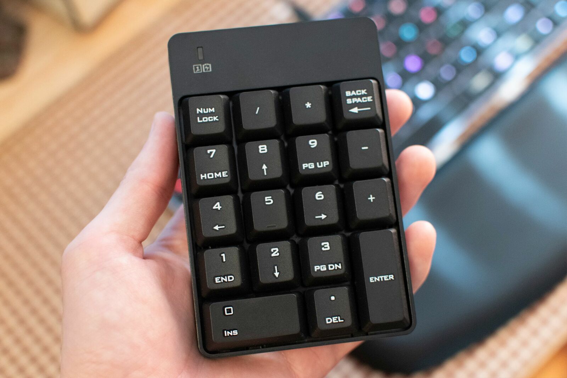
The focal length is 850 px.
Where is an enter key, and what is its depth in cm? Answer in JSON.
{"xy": [380, 280], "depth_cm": 31.6}
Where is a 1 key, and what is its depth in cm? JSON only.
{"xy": [223, 271], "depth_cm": 31.3}
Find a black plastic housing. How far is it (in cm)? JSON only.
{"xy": [277, 74], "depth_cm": 33.0}
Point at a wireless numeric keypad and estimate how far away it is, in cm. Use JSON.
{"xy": [289, 186], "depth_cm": 32.5}
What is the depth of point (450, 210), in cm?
38.3
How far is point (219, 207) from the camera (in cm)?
31.7
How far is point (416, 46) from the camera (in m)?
0.40
